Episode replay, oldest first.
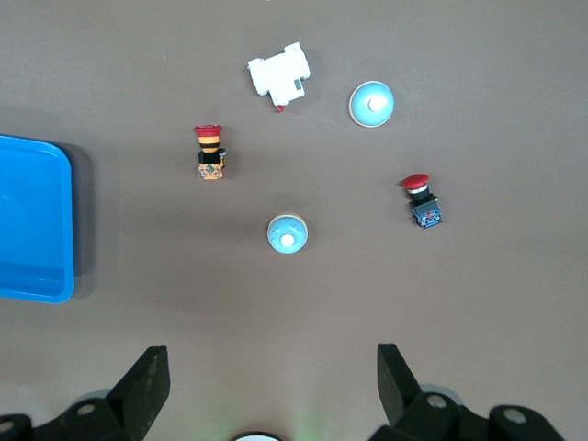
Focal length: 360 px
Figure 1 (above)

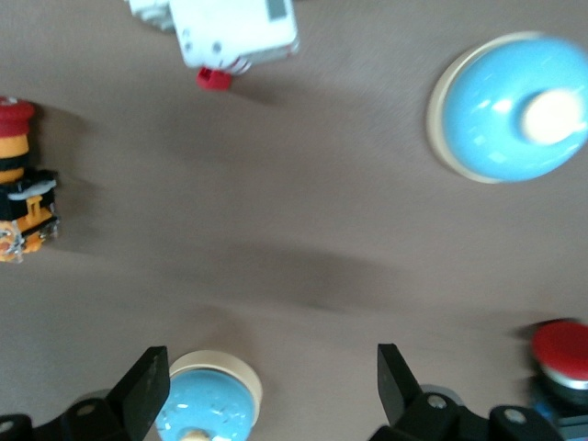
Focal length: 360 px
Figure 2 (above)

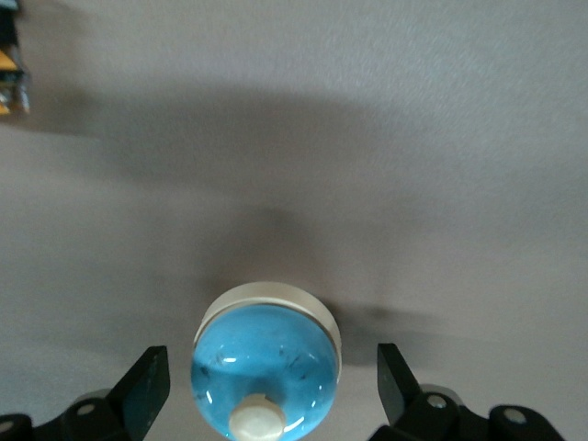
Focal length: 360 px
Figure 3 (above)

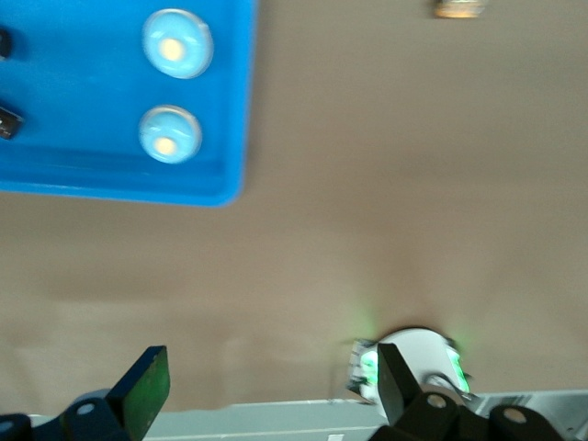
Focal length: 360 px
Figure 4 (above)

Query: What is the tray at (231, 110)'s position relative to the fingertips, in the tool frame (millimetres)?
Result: Left: 62 mm; up: 158 mm; forward: 266 mm.
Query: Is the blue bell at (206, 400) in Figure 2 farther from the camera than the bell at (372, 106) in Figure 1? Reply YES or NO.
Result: NO.
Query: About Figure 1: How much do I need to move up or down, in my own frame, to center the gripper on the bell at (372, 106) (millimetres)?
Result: Up: 178 mm.
